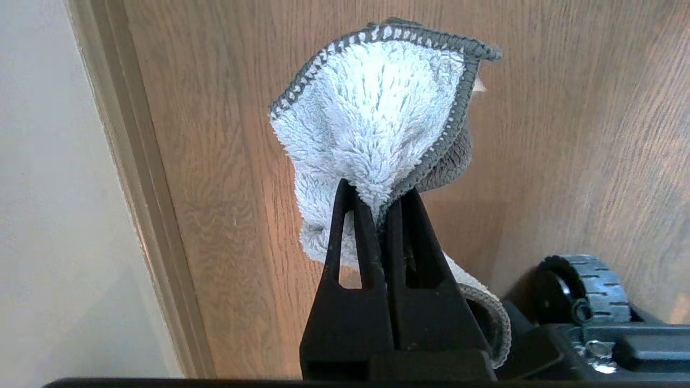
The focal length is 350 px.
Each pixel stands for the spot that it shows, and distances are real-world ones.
**The point at (x=557, y=128) is how far from the point at (x=97, y=331)?**
about 618 millimetres

**Check which of the point at (x=317, y=192) and the point at (x=534, y=166) is farther from the camera.**
the point at (x=534, y=166)

**Which of the two, the point at (x=97, y=331) or the point at (x=294, y=368), is further from the camera?**
the point at (x=294, y=368)

